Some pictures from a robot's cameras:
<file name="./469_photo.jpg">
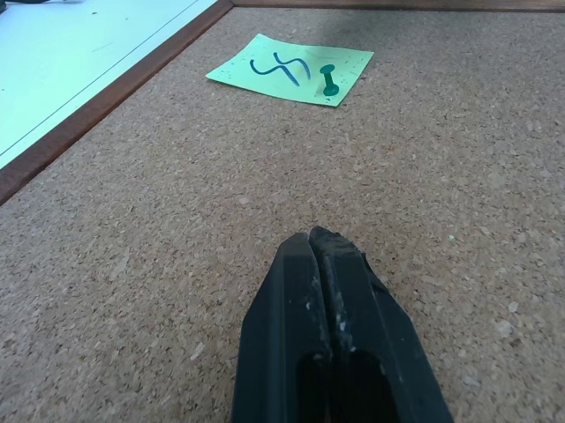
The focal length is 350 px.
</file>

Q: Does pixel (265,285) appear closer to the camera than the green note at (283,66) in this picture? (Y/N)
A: Y.
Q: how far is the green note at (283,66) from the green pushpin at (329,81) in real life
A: 3.4 cm.
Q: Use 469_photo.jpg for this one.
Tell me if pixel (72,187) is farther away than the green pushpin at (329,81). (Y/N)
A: N.
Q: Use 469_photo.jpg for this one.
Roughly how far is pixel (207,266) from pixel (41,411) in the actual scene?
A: 5.5 cm.
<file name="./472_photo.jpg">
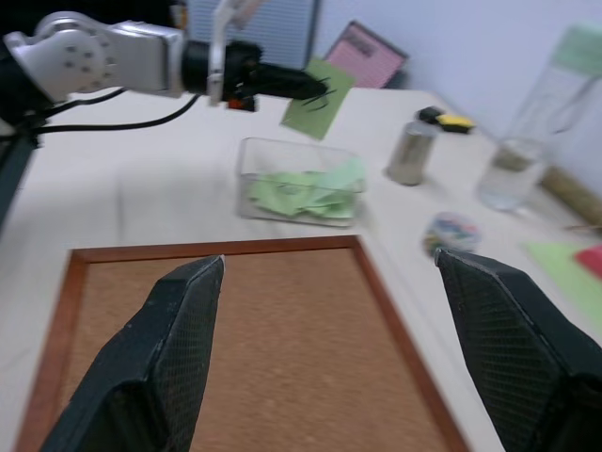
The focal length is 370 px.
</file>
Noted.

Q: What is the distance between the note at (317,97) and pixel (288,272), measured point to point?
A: 17.5 cm.
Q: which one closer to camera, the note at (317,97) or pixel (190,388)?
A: Pixel (190,388).
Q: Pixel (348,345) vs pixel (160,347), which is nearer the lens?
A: Pixel (160,347).
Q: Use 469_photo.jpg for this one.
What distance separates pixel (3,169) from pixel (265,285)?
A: 14.5 cm.
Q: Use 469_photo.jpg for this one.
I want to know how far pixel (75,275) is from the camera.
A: 11.2 cm.
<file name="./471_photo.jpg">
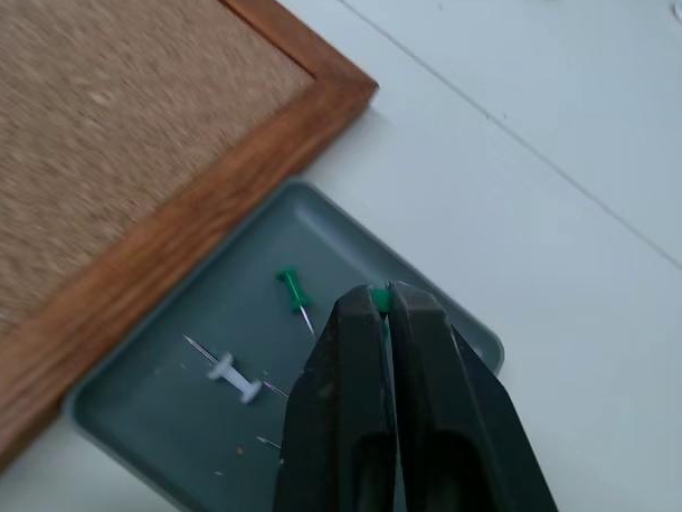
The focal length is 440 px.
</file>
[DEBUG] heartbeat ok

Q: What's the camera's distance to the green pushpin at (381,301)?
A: 9.1 cm.
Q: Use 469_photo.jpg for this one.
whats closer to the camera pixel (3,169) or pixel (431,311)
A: Pixel (431,311).
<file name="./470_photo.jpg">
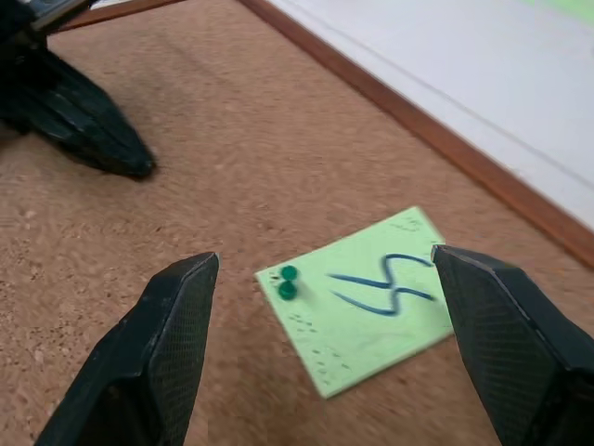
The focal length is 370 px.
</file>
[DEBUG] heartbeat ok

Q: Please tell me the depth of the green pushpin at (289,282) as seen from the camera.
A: 13.7 cm.
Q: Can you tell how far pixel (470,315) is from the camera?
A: 8.7 cm.
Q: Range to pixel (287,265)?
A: 14.4 cm.
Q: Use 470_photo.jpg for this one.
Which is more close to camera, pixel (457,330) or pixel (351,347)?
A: Pixel (457,330).
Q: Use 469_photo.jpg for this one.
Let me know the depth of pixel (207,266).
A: 10.7 cm.
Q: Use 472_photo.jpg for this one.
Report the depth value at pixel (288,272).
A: 36.9 cm.
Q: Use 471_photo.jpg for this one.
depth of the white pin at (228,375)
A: 11.7 cm.
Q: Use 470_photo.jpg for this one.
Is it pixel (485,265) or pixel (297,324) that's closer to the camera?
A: Pixel (485,265).
